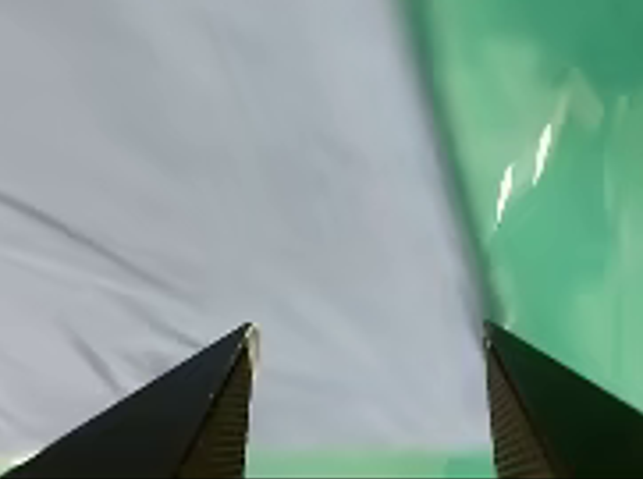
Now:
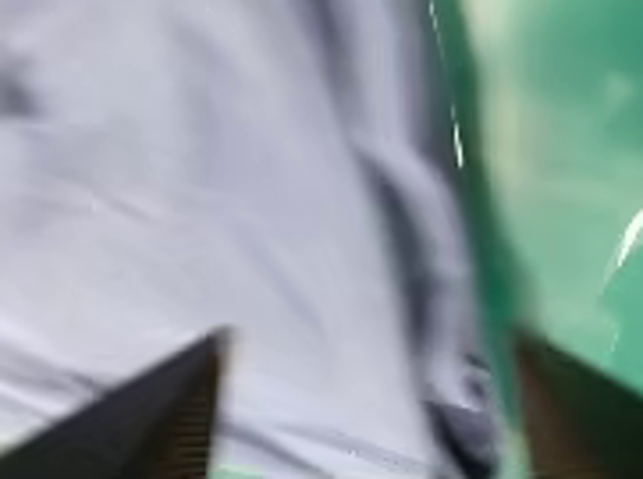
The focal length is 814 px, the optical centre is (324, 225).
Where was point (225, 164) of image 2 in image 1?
out of view
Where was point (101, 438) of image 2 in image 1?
on the gripper
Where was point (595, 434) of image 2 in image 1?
on the gripper
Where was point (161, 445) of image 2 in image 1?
on the gripper
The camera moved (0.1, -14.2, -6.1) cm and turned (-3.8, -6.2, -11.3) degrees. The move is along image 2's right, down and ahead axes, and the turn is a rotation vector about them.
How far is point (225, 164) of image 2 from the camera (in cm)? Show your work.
In image 1: out of view, so can't triangulate
Estimated depth ≈ 25.7 cm
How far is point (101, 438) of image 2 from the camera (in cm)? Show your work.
In image 1: it moves with the camera, so can't triangulate
Estimated depth ≈ 11.4 cm
